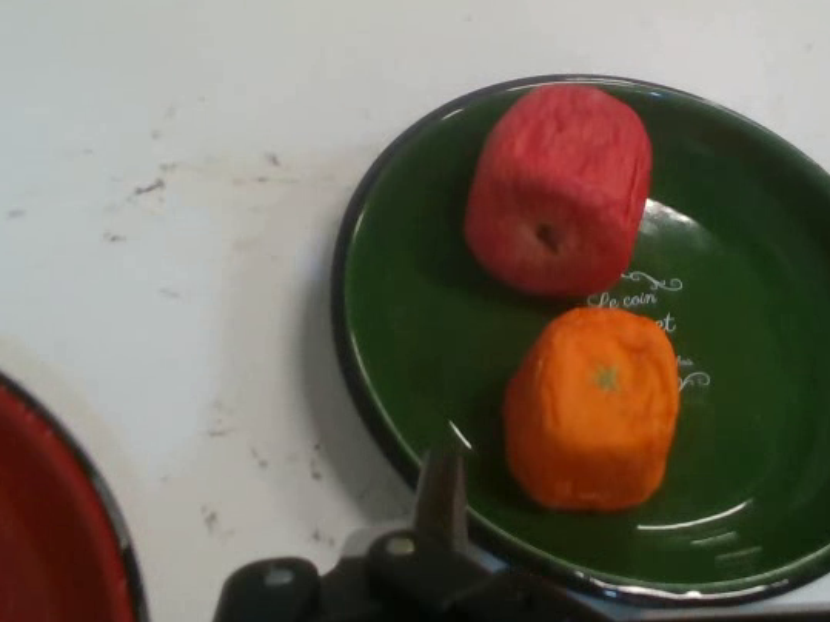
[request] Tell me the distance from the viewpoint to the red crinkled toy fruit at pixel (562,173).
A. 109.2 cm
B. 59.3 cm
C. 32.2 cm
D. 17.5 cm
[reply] C.
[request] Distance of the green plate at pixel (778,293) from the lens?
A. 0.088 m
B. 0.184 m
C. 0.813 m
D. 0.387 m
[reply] D.
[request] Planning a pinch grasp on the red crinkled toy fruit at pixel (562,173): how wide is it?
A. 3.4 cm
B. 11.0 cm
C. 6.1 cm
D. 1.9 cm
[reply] C.
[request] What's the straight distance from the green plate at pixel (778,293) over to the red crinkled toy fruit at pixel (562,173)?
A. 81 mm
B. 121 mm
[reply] B.
